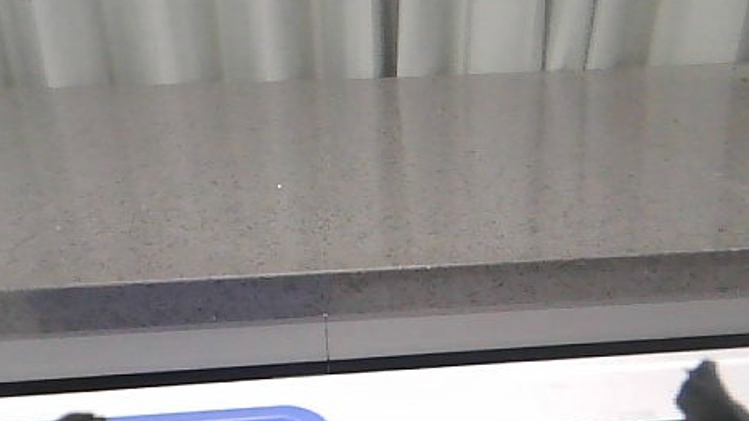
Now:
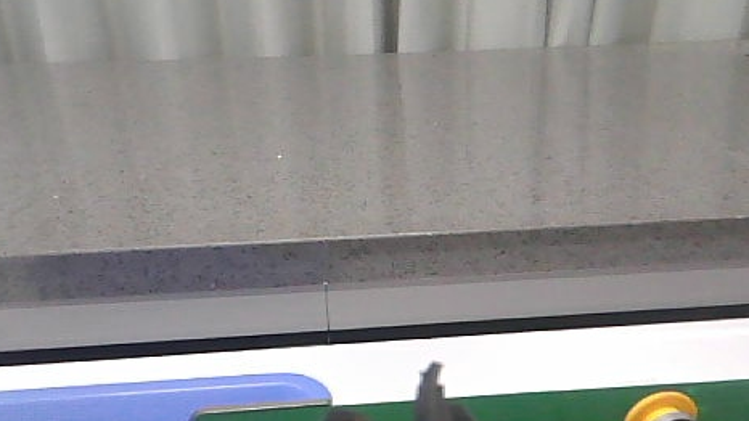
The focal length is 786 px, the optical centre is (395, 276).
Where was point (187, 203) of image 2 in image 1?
[188, 234]
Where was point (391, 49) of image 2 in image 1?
[390, 72]
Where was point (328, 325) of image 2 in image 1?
[328, 355]
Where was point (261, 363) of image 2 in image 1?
[261, 395]
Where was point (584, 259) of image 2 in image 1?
[581, 291]
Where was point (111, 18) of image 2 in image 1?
[113, 43]
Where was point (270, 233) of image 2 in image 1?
[271, 266]
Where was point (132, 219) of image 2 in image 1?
[134, 251]
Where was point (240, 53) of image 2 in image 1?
[240, 77]
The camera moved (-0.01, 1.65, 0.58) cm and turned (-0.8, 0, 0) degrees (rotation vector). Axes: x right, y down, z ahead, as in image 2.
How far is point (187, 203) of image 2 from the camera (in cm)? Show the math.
Match in image 1: (188, 234)
Lens distortion: small
Without the rotation = (188, 234) rotated by (0.8, 0, 0) degrees = (188, 223)
Parallax in y = 223 - 203 = 20 px
Pixels from centre = 223 - 276 = -53 px
Depth = (focal length * move down - pixels from centre * move ahead) / parallax = (786 * 1.65 - (-53) * 0.58) / 20 = (1296.9 - (-30.74)) / 20 = 1327.64 / 20 = 66.4 cm
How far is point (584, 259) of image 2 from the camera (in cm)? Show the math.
Match in image 1: (581, 291)
Lens distortion: small
Without the rotation = (581, 291) rotated by (0.8, 0, 0) degrees = (581, 280)
Parallax in y = 280 - 259 = 21 px
Pixels from centre = 280 - 276 = 4 px
Depth = (focal length * move down - pixels from centre * move ahead) / parallax = (786 * 1.65 - 4 * 0.58) / 21 = (1296.9 - 2.32) / 21 = 1294.58 / 21 = 61.6 cm
